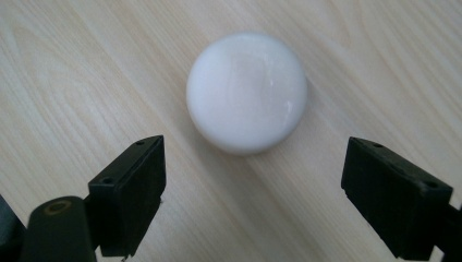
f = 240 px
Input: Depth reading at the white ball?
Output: 119 mm.
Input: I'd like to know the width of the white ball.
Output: 62 mm.
